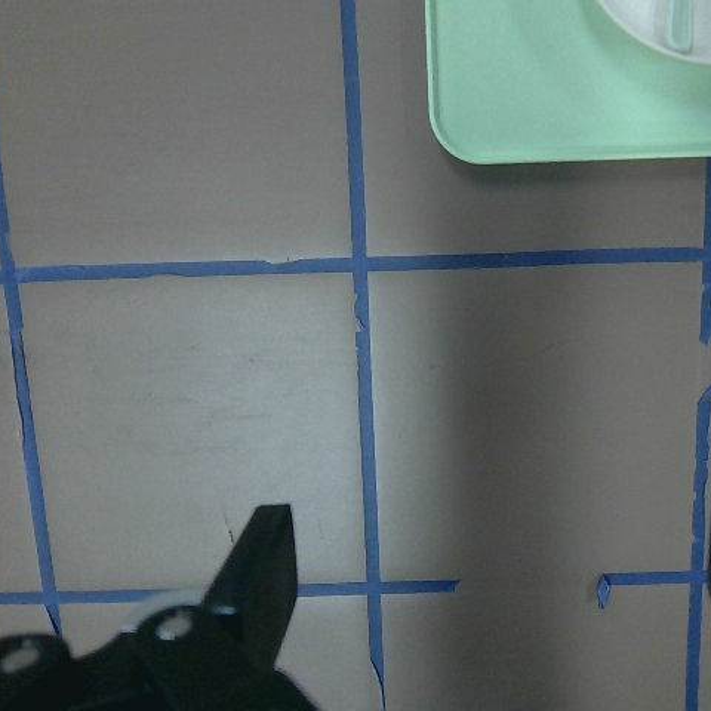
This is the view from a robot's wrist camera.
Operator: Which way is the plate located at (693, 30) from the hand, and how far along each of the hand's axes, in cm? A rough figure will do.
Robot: right by 14, then up by 19, then forward by 34
